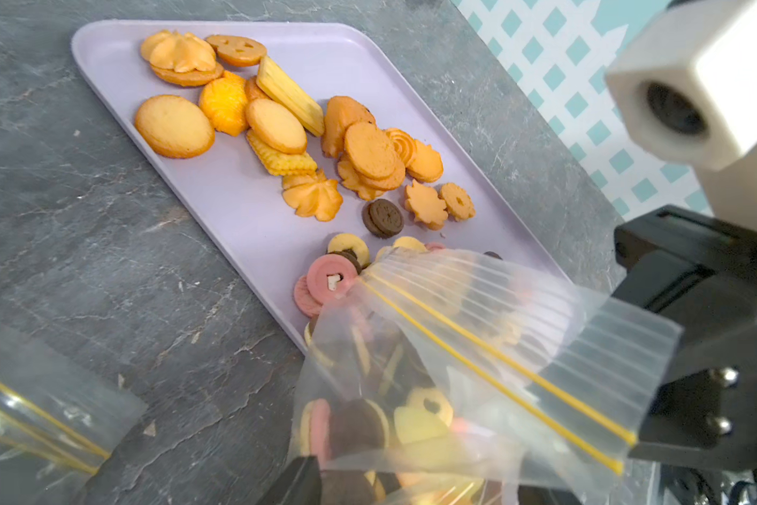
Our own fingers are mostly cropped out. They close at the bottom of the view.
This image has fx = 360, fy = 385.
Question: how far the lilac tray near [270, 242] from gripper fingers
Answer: 17.5 centimeters

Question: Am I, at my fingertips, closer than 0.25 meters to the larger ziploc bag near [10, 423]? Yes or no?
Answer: Yes

